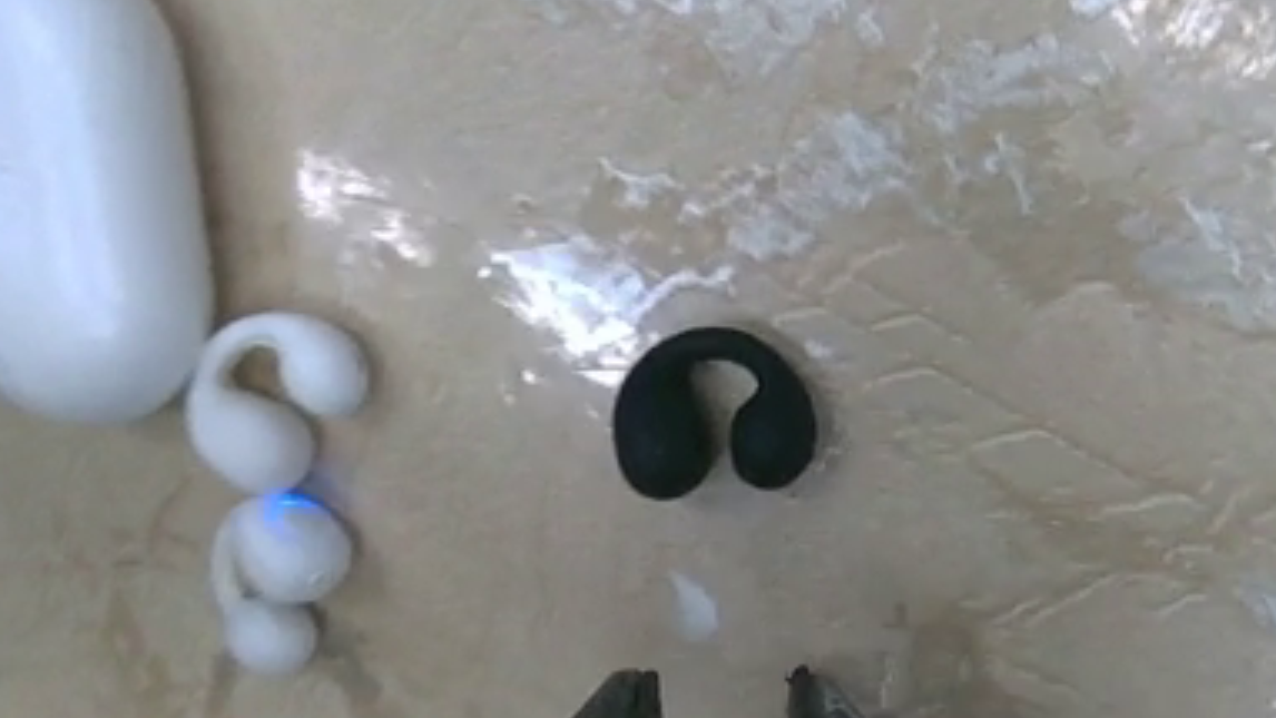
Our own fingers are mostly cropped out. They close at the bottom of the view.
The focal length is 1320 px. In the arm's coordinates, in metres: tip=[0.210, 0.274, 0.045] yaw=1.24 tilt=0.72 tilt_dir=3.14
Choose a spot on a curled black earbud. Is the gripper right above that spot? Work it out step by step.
Curled black earbud: pixel (663, 439)
Spot straight below the gripper: (795, 617)
Offset right in the image ≈ -0.015 m
Offset up in the image ≈ 0.025 m
Image right, in the arm's axes = (cos(yaw), sin(yaw)) = (cos(1.24), sin(1.24)) = (0.325, 0.946)
Image up, in the arm's axes = (-sin(yaw), cos(yaw)) = (-0.946, 0.325)
Move = offset right × image right + offset up × image up = -0.015 × (0.325, 0.946) + 0.025 × (-0.946, 0.325) = (-0.029, -0.006) m
Goal = tip + move = (0.210, 0.274) + (-0.029, -0.006) = (0.181, 0.268) m
Length of the move = √((-0.029)² + (-0.006)²) = 0.030 m
Lined up (within 0.02 m)? 0.030 ≥ 0.02, so no
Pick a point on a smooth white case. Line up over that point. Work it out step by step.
Smooth white case: pixel (41, 55)
Spot straight below the gripper: (795, 617)
Offset right in the image ≈ -0.096 m
Offset up in the image ≈ 0.075 m
Image right, in the arm's axes = (cos(yaw), sin(yaw)) = (cos(1.24), sin(1.24)) = (0.325, 0.946)
Image up, in the arm's axes = (-sin(yaw), cos(yaw)) = (-0.946, 0.325)
Move = offset right × image right + offset up × image up = -0.096 × (0.325, 0.946) + 0.075 × (-0.946, 0.325) = (-0.102, -0.066) m
Goal = tip + move = (0.210, 0.274) + (-0.102, -0.066) = (0.108, 0.208) m
Length of the move = √((-0.102)² + (-0.066)²) = 0.121 m
Lined up before moving (within 0.02 m)? 0.121 ≥ 0.02, so no
